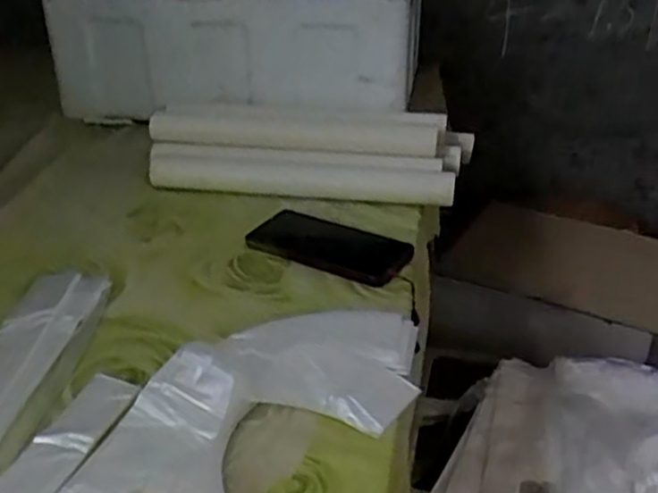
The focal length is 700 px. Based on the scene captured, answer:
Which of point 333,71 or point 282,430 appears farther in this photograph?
point 333,71

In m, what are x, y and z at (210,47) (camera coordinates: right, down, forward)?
(-0.158, -0.266, 0.939)

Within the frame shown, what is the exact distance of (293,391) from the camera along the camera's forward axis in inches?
21.24

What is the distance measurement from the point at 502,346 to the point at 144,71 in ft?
2.42

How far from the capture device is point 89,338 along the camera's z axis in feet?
1.95

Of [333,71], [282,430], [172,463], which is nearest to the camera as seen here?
[172,463]

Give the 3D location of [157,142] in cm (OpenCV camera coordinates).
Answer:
(-21.1, -12.8, 86.4)

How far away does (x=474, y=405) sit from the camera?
1054mm

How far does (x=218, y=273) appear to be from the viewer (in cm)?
68.6

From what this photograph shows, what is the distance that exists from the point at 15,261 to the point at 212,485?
14.66 inches

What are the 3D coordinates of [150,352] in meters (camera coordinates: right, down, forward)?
(-0.148, 0.088, 0.582)

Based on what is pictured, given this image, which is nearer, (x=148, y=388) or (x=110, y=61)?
(x=148, y=388)

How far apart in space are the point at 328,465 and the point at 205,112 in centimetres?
52.3

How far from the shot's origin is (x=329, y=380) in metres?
0.54

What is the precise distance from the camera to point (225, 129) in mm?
852

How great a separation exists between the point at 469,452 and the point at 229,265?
48.6 centimetres

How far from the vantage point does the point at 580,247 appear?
4.396 feet

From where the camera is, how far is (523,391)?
3.461 ft

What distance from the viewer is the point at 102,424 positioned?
502mm

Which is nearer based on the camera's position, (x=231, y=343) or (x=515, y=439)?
(x=231, y=343)

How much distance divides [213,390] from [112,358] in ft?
0.39

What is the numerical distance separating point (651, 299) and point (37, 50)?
1.07 metres

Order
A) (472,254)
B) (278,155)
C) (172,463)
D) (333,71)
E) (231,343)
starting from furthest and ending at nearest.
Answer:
(472,254), (333,71), (278,155), (231,343), (172,463)
